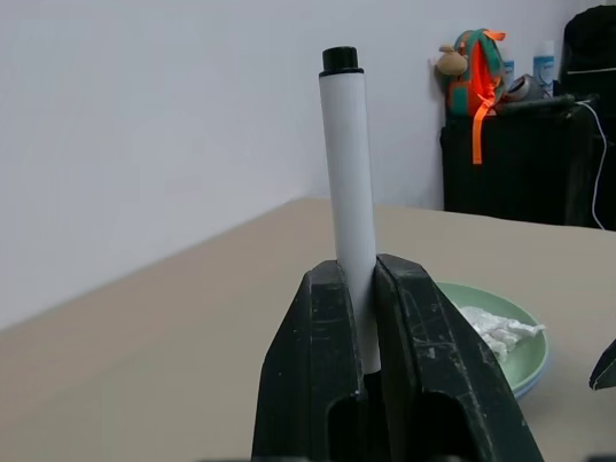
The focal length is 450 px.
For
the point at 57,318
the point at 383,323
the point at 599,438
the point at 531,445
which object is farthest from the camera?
the point at 57,318

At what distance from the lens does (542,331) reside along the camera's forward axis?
0.352 metres

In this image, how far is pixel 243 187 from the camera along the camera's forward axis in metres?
0.774

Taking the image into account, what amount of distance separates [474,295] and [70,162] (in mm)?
494

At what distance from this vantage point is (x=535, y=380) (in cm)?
31.1

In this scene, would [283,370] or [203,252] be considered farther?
[203,252]

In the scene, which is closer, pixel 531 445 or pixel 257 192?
pixel 531 445

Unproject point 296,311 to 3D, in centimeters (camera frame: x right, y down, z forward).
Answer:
(-0.2, 1.3, 7.5)

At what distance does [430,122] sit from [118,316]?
905 millimetres

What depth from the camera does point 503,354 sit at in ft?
1.158

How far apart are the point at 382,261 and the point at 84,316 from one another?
0.520 meters

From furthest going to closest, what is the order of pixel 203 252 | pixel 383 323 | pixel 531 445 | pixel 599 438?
pixel 203 252 > pixel 599 438 > pixel 383 323 > pixel 531 445

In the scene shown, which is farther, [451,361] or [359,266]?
[359,266]

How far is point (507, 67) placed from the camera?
45.80 inches

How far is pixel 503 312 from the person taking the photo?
39.7 cm

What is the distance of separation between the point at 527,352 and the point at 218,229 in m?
0.524

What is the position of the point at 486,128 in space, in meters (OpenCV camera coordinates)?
(0.446, -0.255, 1.117)

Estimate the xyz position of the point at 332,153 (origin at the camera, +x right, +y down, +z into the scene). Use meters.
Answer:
(0.005, -0.015, 0.090)

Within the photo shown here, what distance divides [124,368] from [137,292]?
0.523ft

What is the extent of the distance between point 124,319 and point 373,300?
0.477 m

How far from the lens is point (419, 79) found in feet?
3.526

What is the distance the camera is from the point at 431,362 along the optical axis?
0.063 m

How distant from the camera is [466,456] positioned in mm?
58
